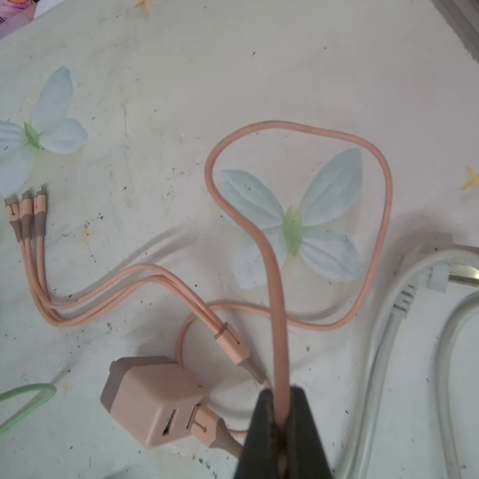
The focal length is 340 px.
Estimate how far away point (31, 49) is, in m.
0.312
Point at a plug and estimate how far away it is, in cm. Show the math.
Location: (152, 396)
Edge pixels: (115, 361), (189, 430)
Apparent size = √((189 − 115)² + (430 − 361)²) = 101 px
Physical size ≈ 5.8 cm
Distance = focal length × physical size / apparent size = 340 × 5.8 / 101 = 19.5 cm
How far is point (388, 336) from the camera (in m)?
0.186
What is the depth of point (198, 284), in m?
0.235
